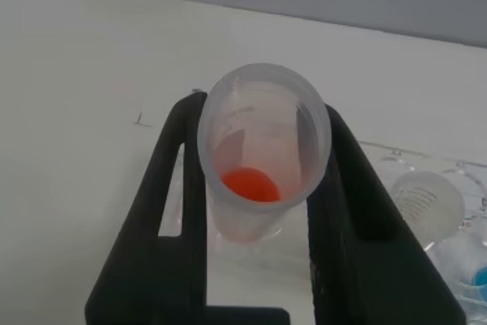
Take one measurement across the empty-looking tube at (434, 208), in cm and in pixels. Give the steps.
Real size: about 3.2 cm
Edges: (412, 172), (450, 235)
Size in pixels = sqrt((450 - 412)^2 + (235 - 172)^2) = 74 px
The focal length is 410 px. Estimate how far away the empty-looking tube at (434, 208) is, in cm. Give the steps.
Depth = focal length * real size / size in pixels = 410 * 3.2 / 74 = 17.7 cm
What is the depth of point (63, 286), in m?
0.282
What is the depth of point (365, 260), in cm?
7.6
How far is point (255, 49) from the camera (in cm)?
39.0
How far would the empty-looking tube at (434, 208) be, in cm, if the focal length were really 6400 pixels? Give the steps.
Depth = focal length * real size / size in pixels = 6400 * 3.2 / 74 = 276.8 cm
